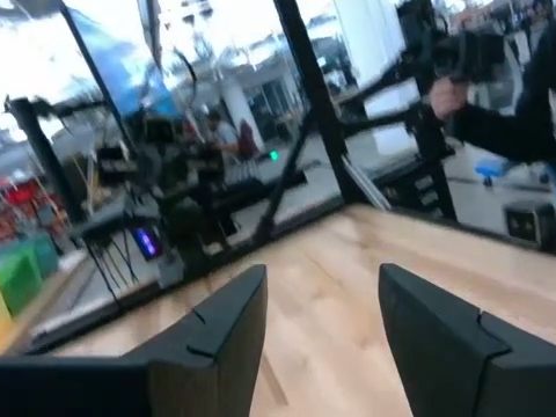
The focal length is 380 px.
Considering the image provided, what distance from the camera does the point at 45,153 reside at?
1053 millimetres

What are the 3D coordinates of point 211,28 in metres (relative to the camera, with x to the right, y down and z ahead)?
(-0.607, -1.648, 3.458)

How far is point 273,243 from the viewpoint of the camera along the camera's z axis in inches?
30.66

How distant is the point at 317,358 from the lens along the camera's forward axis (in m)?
0.39

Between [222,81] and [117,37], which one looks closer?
[117,37]

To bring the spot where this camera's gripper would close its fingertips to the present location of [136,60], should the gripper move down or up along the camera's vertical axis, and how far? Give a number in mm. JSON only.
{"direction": "up", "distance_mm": 514}

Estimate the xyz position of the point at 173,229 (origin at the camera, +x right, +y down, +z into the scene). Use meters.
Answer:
(-0.198, 0.041, 0.717)

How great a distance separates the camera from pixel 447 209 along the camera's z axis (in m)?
0.89

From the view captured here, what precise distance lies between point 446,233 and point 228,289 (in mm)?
522

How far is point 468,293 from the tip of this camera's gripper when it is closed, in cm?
34.7

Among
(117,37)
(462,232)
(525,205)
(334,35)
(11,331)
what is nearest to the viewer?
(11,331)

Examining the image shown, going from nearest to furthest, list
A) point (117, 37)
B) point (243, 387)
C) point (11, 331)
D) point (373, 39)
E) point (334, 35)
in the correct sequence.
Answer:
point (243, 387) < point (11, 331) < point (117, 37) < point (373, 39) < point (334, 35)

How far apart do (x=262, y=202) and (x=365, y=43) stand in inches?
94.80

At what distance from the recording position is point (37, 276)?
0.48 m

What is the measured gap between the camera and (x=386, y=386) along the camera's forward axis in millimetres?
319

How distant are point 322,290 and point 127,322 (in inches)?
14.75

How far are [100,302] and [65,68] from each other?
2704 millimetres

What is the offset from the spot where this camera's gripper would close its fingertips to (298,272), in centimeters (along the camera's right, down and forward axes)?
(2.0, 8.4, 50.0)

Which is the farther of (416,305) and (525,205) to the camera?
(525,205)

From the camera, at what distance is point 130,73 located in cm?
117.9

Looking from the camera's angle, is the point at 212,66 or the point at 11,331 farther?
the point at 212,66

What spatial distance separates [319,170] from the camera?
2.806 feet

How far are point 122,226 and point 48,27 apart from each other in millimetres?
2436

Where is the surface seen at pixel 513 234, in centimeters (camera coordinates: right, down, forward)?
(27.8, 3.1, 42.9)

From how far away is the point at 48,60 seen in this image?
9.231 feet

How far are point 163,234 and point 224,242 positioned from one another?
0.487ft

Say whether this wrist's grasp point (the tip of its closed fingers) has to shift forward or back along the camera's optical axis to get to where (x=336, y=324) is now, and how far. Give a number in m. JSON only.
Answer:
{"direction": "forward", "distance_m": 0.325}
